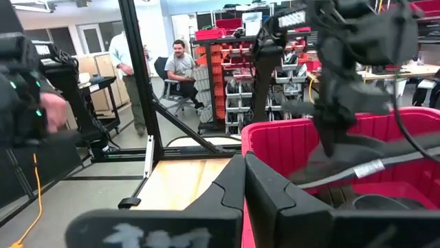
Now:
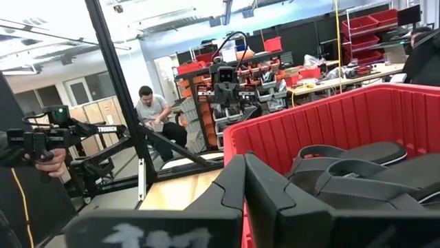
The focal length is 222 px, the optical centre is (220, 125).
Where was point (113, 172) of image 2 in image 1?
[118, 128]
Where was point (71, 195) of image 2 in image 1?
[77, 145]
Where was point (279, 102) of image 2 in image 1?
[295, 87]
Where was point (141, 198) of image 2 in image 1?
[147, 176]
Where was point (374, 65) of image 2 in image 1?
[405, 63]
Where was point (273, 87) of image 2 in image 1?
[293, 70]
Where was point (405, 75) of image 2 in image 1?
[437, 81]
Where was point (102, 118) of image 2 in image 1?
[113, 72]
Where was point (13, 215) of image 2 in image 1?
[22, 154]
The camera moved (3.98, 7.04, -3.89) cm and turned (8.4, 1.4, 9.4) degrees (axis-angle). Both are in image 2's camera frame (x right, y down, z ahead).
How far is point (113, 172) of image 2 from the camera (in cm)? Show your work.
Match in image 1: (118, 128)
Lens distortion: small
With the camera's turn undone = (118, 128) rotated by (-8.4, -1.4, -9.4) degrees = (114, 179)
Parallax in y = 179 − 172 = 7 px, too small to triangulate
Depth ≈ 326.9 cm
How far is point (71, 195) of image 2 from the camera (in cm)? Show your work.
Match in image 1: (77, 145)
Lens distortion: small
With the camera's turn undone = (77, 145) rotated by (-8.4, -1.4, -9.4) degrees = (73, 204)
Parallax in y = 204 − 195 = 9 px, too small to triangulate
Depth ≈ 253.7 cm
